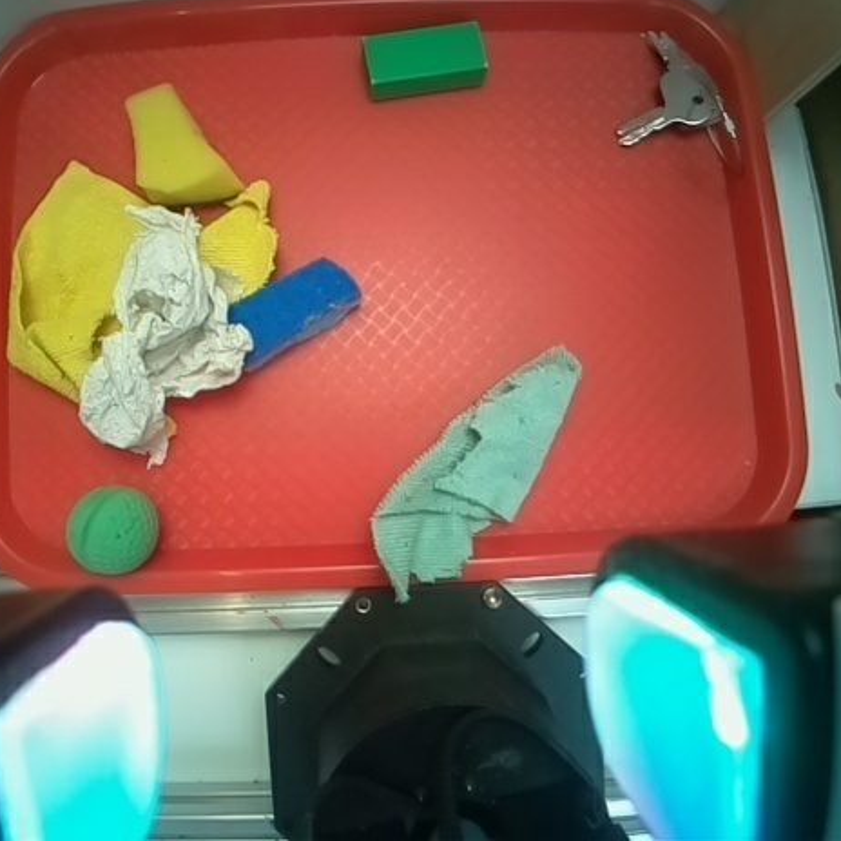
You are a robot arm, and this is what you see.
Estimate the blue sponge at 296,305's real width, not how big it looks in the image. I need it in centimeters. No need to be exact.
3 centimeters
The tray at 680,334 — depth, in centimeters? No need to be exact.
31 centimeters
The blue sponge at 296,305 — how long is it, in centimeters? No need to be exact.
6 centimeters
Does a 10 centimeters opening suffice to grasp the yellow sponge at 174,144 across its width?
Yes
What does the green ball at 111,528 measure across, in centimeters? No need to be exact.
4 centimeters
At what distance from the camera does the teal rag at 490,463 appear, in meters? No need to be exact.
0.29 meters
